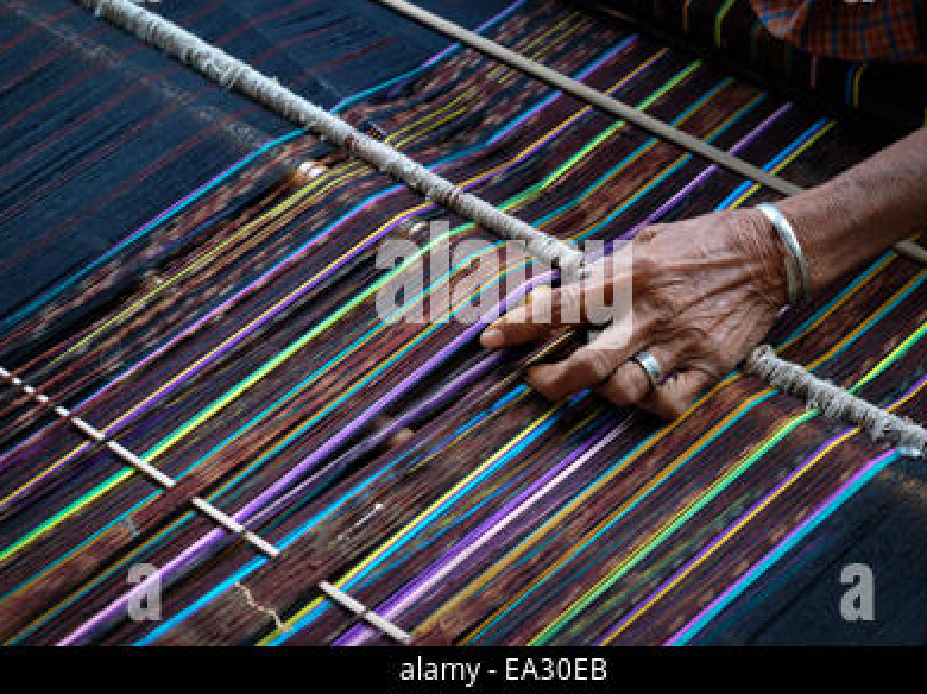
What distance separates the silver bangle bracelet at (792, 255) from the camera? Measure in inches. It's 38.3 inches away.
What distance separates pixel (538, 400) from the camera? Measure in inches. It's 37.2 inches away.
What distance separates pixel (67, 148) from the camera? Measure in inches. It's 42.2 inches away.
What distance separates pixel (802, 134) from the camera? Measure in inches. It's 43.6 inches away.
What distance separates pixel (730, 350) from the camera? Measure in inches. It's 37.6 inches away.
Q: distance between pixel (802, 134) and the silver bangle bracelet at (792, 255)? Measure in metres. 0.158 metres or so.
